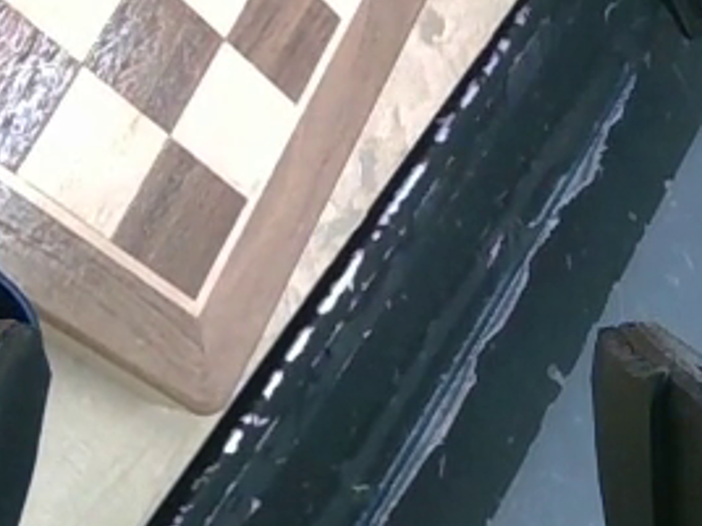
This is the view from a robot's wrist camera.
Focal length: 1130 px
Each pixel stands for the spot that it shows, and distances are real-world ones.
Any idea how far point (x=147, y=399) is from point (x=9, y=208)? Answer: Roughly 6.8 centimetres.
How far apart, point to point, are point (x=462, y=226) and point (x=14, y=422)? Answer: Roughly 27.0 centimetres.
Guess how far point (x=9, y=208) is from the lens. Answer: Roughly 25.5 centimetres.
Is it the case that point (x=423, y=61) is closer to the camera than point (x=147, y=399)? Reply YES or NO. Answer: NO.
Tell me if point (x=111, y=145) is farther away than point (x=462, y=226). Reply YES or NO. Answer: NO.
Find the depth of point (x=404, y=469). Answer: Roughly 37.6 centimetres.
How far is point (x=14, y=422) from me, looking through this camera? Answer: Roughly 13.7 centimetres.
